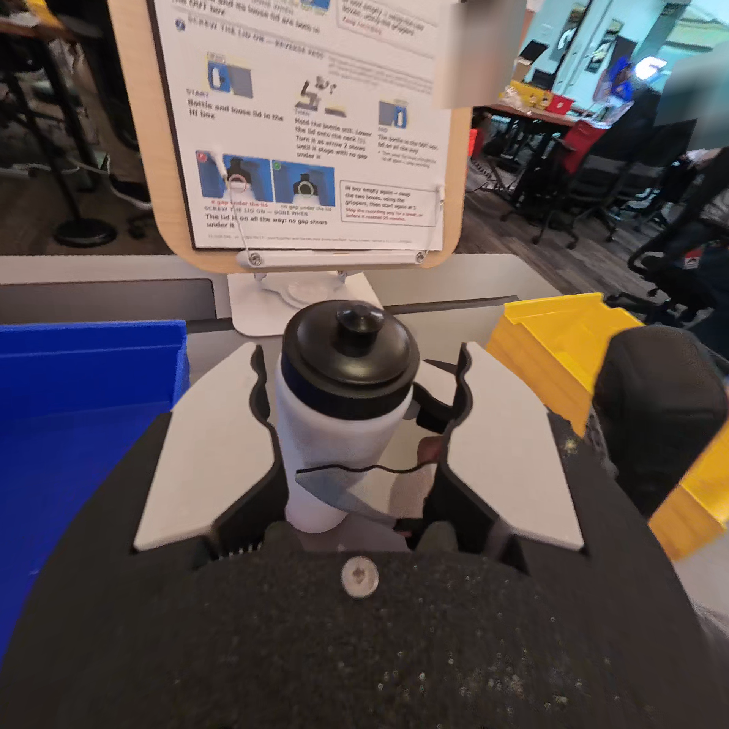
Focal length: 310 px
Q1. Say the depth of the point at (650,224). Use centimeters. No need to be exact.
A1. 373

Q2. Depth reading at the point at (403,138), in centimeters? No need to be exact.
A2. 33

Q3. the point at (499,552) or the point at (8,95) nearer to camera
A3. point at (499,552)

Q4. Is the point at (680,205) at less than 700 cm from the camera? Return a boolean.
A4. True

